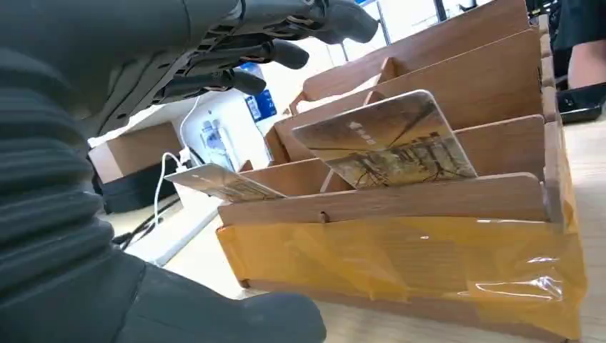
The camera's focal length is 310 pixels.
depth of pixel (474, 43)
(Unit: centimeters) It's about 24.4 cm away.
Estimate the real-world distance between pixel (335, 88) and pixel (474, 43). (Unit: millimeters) About 134 mm apart.
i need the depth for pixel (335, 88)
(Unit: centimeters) It's about 32.8 cm away.
